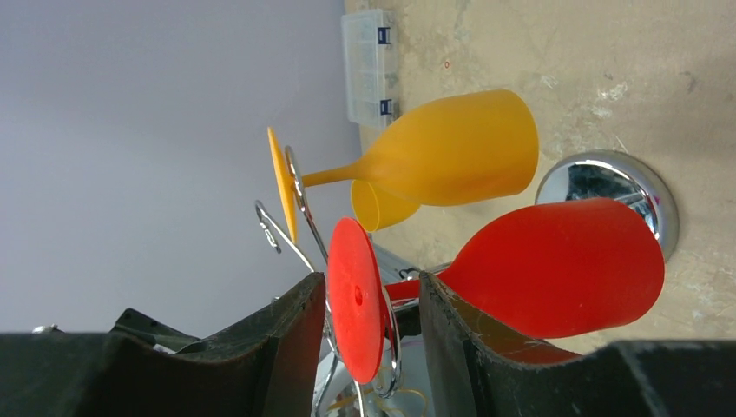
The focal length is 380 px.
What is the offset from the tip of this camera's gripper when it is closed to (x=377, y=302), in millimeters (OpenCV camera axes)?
(3, 9, 2)

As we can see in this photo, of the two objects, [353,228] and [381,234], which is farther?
[381,234]

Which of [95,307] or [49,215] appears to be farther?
[95,307]

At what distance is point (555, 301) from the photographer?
0.622ft

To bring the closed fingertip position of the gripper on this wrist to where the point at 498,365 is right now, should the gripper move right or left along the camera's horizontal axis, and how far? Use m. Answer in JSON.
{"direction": "right", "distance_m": 0.018}

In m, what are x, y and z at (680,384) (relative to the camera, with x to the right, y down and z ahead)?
(0.025, 0.014, 0.031)

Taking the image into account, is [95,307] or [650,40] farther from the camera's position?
[95,307]

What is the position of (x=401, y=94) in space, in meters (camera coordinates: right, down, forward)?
(0.047, -0.215, 0.678)

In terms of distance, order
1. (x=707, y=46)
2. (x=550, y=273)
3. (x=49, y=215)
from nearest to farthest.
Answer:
(x=550, y=273) → (x=707, y=46) → (x=49, y=215)

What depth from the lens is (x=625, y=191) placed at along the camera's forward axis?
1.182 feet

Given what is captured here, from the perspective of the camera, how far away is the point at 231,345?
7.4 centimetres

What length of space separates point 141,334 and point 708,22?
0.611m

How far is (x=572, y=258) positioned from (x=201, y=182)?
723mm

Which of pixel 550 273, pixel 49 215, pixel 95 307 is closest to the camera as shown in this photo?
pixel 550 273

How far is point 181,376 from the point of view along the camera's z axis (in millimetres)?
42

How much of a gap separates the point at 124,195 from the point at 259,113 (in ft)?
0.973

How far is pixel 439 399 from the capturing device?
0.315ft

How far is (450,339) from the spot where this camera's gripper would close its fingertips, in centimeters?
6.8

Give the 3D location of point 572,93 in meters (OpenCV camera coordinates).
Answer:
(0.213, -0.130, 0.404)

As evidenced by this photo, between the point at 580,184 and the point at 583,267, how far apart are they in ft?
0.804

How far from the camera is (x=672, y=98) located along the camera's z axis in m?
0.326

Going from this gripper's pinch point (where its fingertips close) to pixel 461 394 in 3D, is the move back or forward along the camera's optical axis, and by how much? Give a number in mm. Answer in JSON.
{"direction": "back", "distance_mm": 77}

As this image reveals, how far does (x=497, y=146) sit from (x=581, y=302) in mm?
105

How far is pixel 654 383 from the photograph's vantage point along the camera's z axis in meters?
0.031

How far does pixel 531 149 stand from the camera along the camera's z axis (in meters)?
0.247

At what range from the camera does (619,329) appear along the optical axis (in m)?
0.424

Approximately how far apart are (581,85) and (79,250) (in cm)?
83.5
